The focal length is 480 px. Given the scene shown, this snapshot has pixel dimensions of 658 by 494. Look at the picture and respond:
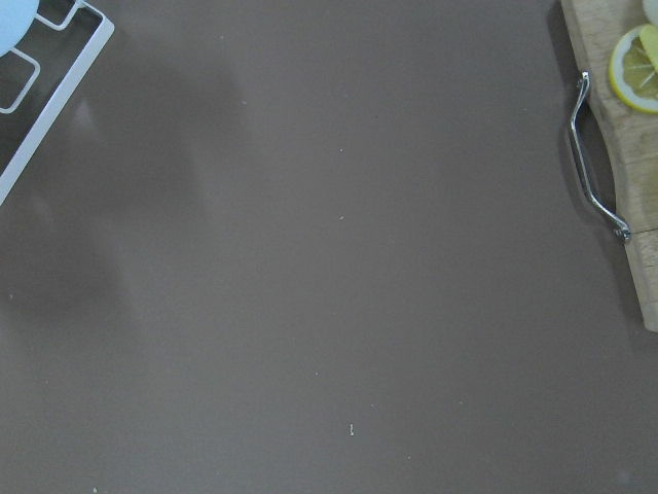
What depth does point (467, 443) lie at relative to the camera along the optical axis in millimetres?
316

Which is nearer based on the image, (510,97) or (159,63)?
(510,97)

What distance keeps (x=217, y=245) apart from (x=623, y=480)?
0.311 m

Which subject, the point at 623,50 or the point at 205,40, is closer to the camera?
the point at 623,50

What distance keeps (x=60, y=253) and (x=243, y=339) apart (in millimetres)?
148

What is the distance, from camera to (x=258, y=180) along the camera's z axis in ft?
1.111

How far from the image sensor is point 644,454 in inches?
12.10

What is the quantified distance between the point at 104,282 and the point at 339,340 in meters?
0.173

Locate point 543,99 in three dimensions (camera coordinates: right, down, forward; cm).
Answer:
(14.6, -10.3, 32.7)

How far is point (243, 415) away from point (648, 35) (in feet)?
1.198

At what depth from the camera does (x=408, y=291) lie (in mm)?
326

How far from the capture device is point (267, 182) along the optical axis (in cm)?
33.8

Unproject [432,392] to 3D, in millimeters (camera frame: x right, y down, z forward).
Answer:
(69, 96, 320)

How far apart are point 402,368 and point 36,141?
31.0 centimetres

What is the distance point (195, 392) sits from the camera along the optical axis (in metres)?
0.332

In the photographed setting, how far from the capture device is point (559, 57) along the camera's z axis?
328mm

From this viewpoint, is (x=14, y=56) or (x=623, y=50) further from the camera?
(x=14, y=56)

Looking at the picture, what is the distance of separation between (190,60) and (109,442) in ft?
0.912

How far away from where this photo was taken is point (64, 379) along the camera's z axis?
0.340 meters

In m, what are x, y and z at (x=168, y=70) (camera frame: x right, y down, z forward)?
(-0.118, -0.131, 0.349)

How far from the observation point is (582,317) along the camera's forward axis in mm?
316
